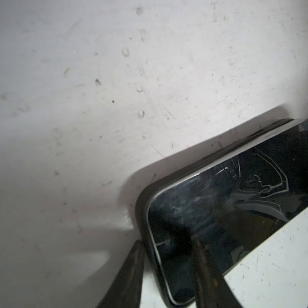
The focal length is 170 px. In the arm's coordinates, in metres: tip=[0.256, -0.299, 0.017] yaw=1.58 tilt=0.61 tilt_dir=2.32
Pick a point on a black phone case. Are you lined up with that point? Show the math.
Black phone case: at (142, 203)
Where the gripper would land if lowered straight down: (166, 250)
Offset right in the picture ≈ -0.013 m
Offset up in the picture ≈ 0.026 m
Picture right, in the arm's axes = (cos(yaw), sin(yaw)) = (cos(1.58), sin(1.58)) = (-0.009, 1.000)
Picture up, in the arm's axes = (-sin(yaw), cos(yaw)) = (-1.000, -0.009)
Move = offset right * picture right + offset up * picture up = -0.013 * (-0.009, 1.000) + 0.026 * (-1.000, -0.009) = (-0.026, -0.013) m
Goal = tip + move = (0.256, -0.299) + (-0.026, -0.013) = (0.230, -0.312) m
Length of the move = sqrt((-0.026)^2 + (-0.013)^2) = 0.029 m
Lined up (within 0.02 m)? 0.029 >= 0.02, so no
